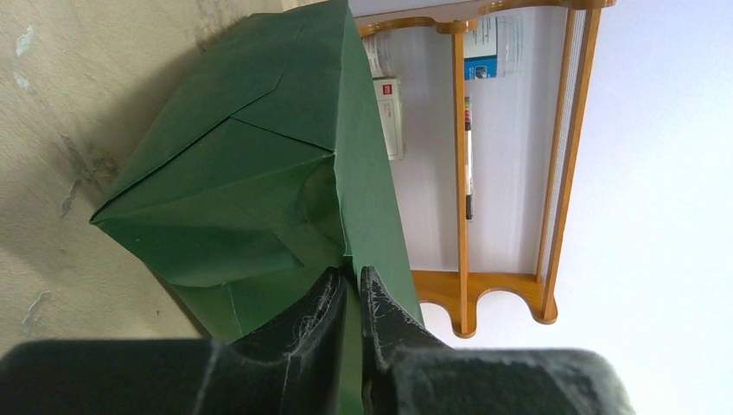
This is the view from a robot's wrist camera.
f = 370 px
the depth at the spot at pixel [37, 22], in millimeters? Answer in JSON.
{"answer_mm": 150}
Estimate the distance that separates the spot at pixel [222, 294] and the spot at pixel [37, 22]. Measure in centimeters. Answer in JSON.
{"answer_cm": 13}
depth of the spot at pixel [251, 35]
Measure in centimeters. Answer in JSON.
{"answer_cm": 25}
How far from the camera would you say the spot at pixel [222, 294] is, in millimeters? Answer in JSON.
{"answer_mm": 172}
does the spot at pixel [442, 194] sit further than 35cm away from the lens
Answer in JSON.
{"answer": true}
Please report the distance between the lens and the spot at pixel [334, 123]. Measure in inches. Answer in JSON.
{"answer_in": 5}
